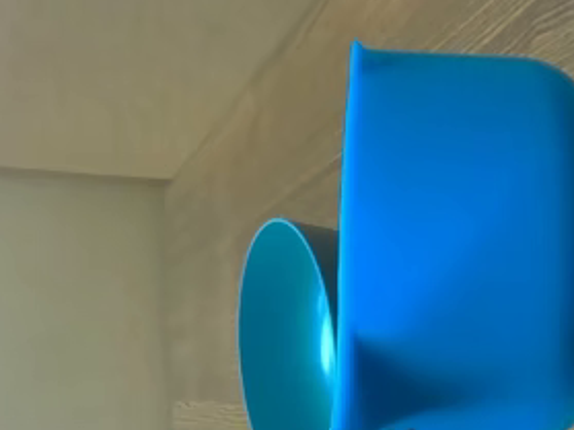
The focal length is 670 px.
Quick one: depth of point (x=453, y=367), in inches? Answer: roughly 3.5 inches
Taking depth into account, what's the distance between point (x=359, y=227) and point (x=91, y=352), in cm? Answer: roughly 112.2 centimetres
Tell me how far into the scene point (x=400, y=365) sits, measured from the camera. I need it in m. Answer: roughly 0.089 metres
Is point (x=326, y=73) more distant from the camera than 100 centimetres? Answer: no
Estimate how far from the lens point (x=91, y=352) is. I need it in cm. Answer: roughly 113.9 centimetres
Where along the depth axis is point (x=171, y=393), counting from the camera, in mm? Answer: roughly 1157 millimetres
